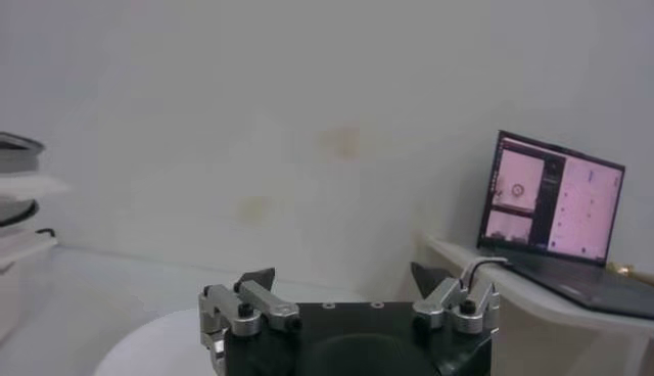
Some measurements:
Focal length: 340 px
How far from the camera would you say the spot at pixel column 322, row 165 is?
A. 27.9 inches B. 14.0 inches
A.
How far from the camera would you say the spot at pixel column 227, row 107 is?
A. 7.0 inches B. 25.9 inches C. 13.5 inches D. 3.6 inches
B.
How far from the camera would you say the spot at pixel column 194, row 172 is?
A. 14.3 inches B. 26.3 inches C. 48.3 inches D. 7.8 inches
B.
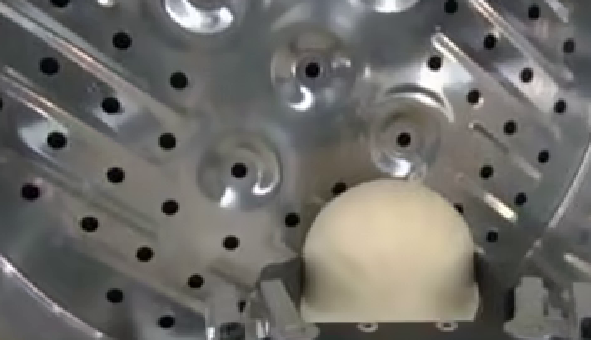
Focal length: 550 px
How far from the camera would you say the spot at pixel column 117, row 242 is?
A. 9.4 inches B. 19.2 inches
A.
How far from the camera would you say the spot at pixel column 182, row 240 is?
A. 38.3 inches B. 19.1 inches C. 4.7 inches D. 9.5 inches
D.
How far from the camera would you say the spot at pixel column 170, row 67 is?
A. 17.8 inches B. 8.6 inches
B.
